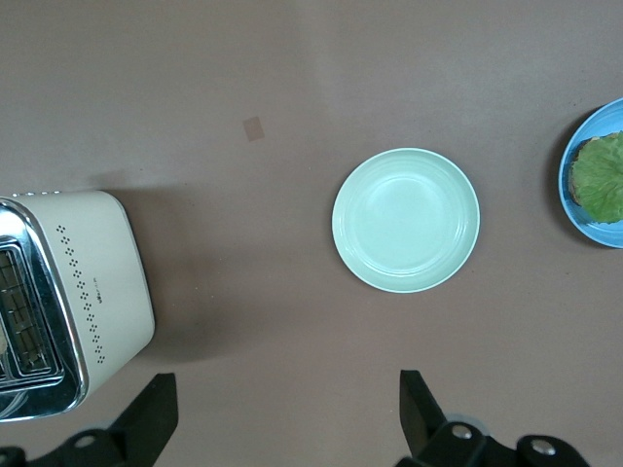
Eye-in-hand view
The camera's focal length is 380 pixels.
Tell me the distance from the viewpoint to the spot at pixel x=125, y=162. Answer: 54.7 cm
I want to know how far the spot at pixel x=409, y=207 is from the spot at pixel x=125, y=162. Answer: 41.5 cm
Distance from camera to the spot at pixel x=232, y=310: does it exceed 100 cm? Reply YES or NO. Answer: NO
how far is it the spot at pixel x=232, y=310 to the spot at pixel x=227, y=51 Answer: 37.3 cm
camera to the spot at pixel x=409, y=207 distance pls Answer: 52.7 cm
